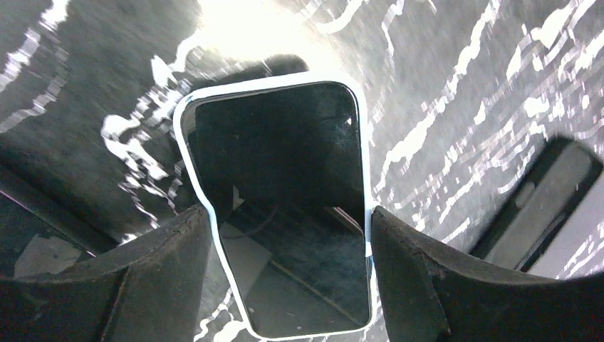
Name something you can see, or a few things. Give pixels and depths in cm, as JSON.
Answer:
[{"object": "pale blue phone case", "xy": [364, 142], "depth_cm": 12.4}]

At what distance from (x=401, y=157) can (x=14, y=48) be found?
0.178 m

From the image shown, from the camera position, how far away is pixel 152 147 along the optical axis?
130mm

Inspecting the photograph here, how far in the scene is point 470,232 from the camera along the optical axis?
0.241 metres

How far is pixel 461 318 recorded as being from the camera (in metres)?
0.065

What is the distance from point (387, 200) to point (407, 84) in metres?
0.071

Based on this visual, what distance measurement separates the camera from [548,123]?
0.716 feet

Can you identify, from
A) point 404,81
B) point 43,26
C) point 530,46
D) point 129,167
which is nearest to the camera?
point 43,26

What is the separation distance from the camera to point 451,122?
0.185 m

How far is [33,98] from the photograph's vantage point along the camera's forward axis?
0.358 ft

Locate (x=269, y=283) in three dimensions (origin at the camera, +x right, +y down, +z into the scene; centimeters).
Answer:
(-1.4, 5.8, 16.2)

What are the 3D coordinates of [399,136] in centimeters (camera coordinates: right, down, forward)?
(5.9, -2.1, 17.5)

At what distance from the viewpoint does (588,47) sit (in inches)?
7.82

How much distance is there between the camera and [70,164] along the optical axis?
4.81 inches

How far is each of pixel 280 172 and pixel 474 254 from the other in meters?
0.207

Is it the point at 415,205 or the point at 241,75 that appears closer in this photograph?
the point at 241,75

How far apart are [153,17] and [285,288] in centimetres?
13.7

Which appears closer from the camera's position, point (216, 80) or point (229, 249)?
point (216, 80)
